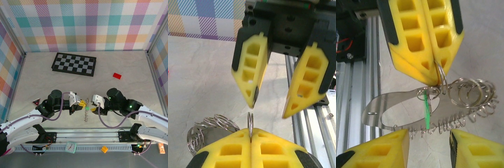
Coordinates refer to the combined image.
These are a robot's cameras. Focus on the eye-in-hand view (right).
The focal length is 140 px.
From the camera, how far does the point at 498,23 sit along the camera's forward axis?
0.408 metres

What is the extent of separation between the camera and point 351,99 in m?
0.298

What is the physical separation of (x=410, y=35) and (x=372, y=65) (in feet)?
0.919

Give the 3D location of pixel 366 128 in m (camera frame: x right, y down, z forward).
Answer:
(-0.101, 0.084, 0.268)

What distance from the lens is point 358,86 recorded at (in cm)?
31.1

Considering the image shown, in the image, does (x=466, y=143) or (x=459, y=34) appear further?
(x=459, y=34)

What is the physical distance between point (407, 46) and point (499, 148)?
73 millimetres

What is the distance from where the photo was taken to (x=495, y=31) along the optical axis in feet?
1.280

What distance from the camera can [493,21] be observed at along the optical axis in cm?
41.4

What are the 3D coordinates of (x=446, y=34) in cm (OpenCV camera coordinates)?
(1.8, -3.4, 9.2)

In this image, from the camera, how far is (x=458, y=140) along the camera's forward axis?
0.235 feet

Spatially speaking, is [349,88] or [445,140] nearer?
[445,140]

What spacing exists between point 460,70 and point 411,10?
25.9 cm

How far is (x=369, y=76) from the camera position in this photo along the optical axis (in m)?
0.324

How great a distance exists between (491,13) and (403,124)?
436mm

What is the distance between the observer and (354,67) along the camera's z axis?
1.111ft

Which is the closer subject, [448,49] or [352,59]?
[448,49]
